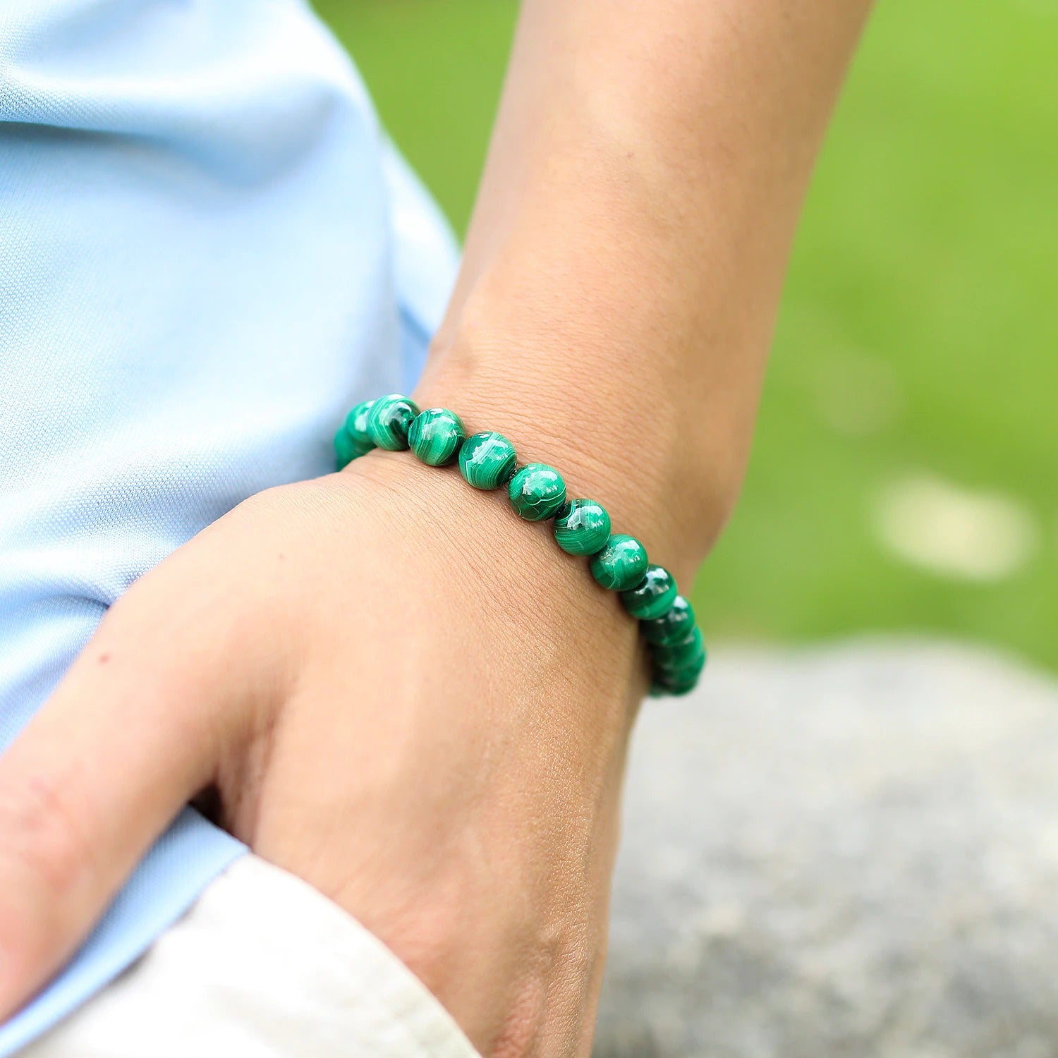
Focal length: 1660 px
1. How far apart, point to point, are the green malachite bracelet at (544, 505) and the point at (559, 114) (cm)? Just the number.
7.0
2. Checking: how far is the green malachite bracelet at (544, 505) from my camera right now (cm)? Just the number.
25.3
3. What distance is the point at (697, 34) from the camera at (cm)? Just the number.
27.5
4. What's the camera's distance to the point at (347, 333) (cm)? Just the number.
28.8
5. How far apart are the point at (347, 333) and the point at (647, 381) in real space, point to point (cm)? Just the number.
5.4
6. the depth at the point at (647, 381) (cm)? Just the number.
27.2
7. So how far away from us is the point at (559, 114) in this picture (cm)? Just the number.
27.8
